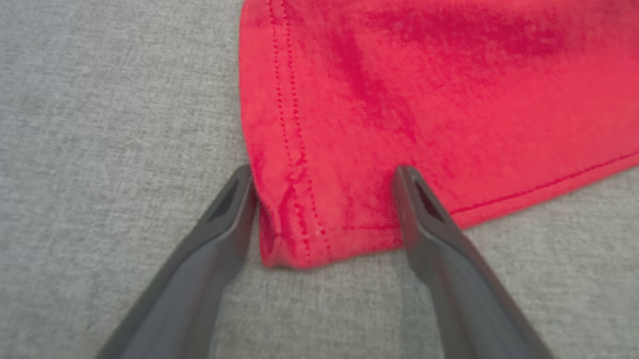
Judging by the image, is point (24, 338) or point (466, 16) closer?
point (24, 338)

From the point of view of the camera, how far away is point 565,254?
0.10m

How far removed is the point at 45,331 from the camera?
0.264ft

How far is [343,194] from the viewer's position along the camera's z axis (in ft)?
0.32

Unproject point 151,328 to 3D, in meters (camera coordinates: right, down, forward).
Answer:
(-0.030, 0.027, 0.062)

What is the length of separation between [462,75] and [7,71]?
15.3cm

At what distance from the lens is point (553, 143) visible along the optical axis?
0.363 feet

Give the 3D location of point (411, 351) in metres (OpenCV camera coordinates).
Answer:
(0.022, 0.042, 0.086)

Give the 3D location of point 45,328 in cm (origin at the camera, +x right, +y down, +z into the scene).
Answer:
(-6.5, 3.6, 8.1)

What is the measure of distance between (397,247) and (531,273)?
3.7cm

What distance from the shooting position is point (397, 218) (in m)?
0.10

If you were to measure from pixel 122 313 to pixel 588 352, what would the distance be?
0.383 feet

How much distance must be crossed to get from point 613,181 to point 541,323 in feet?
0.18

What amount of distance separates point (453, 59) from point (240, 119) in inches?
2.93

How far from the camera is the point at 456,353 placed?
0.222 ft

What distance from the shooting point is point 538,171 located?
0.11m

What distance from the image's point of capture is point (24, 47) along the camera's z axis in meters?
0.11

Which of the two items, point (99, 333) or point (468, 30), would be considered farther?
point (468, 30)

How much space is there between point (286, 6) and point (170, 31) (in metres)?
0.04

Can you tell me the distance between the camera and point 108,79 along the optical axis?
110mm

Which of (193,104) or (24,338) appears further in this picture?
(193,104)
